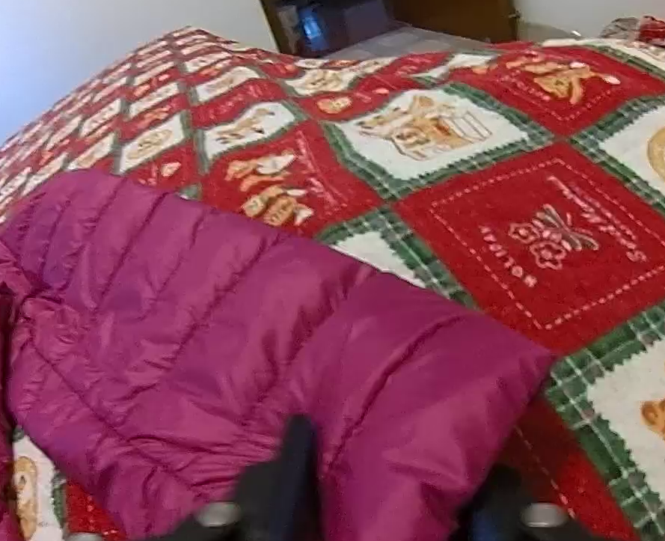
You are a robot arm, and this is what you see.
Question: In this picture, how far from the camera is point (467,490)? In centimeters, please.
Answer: Approx. 7.5 centimeters.

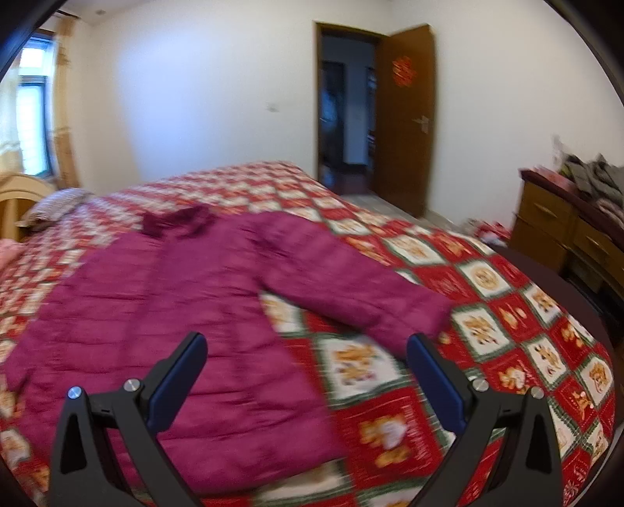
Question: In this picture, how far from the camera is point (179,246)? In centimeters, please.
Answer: Approx. 40.2 centimeters.

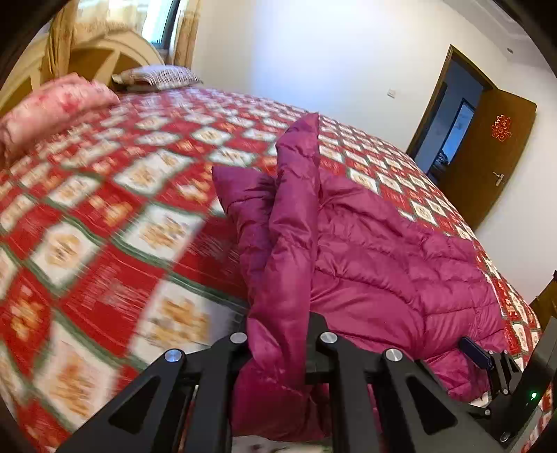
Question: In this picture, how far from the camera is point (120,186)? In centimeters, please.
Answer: Approx. 25.1 centimeters.

